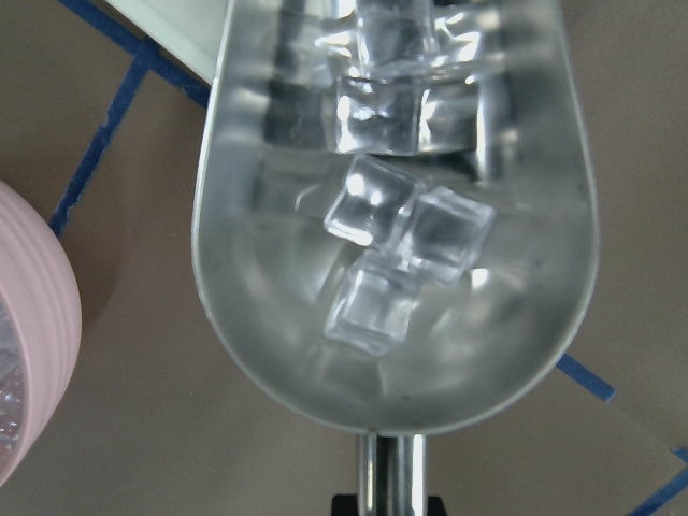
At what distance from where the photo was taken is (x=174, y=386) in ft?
1.057

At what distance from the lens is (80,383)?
330mm

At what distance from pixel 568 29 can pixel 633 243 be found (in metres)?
0.114

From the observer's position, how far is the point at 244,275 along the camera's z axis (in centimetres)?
15.1

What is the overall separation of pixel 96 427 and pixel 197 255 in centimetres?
25.8

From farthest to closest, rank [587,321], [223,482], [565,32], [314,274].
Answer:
[223,482], [587,321], [565,32], [314,274]

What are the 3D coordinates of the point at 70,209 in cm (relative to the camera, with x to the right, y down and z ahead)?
(-16.3, -2.8, 29.5)

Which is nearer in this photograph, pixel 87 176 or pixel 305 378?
pixel 305 378

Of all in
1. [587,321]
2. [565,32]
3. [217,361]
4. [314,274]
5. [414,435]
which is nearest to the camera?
[414,435]

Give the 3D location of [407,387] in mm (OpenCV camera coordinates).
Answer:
(16, 34, 129)

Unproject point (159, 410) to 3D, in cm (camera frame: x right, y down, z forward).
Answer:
(-12.3, 10.2, 32.9)

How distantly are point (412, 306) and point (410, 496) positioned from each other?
55 mm

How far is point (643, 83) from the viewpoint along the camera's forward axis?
9.45 inches

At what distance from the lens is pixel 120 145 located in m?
0.280

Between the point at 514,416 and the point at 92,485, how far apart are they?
295 millimetres

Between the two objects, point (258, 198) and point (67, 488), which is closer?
point (258, 198)

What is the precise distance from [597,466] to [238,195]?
27.9 cm

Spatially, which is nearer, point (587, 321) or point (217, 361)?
point (587, 321)

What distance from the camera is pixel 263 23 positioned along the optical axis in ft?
0.533

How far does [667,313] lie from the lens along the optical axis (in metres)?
0.271

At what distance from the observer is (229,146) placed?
157 millimetres

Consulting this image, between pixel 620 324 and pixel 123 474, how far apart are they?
338mm

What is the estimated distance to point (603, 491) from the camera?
307 millimetres
